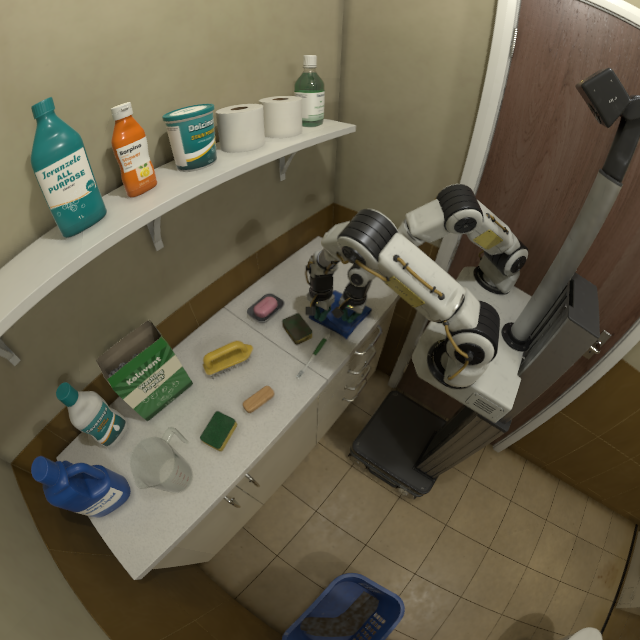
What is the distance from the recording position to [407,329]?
152.2 cm

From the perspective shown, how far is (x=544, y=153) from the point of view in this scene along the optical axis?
617 millimetres

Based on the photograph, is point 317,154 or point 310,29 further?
point 317,154

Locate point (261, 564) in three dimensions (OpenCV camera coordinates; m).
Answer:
(-0.286, 1.197, 1.161)

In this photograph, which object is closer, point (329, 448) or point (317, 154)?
point (317, 154)

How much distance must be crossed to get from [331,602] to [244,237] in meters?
1.66

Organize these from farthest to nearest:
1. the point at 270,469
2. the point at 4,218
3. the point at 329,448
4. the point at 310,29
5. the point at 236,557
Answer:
the point at 329,448
the point at 236,557
the point at 270,469
the point at 310,29
the point at 4,218

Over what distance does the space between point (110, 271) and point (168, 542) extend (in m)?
0.69

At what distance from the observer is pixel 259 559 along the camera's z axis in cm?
117.8

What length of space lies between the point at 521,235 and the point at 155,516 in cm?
134.2

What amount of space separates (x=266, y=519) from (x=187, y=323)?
1.07m

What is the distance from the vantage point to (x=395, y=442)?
136.8cm

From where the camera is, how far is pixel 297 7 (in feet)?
1.85

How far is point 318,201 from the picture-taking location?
3.997 feet

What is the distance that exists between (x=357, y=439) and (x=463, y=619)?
120.5 cm

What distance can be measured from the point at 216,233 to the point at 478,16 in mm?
1040

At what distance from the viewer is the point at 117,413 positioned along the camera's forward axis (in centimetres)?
71.1

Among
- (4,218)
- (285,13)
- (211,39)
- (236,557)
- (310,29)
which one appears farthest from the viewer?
(236,557)

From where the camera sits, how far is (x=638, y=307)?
2.048 ft

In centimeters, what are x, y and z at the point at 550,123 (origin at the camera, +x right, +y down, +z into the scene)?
(62.5, -53.3, 54.9)

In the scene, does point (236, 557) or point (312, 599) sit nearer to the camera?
point (312, 599)

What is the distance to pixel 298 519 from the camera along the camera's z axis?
4.356 feet

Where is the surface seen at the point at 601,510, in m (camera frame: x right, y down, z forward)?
(1.889, 1.278, 1.157)
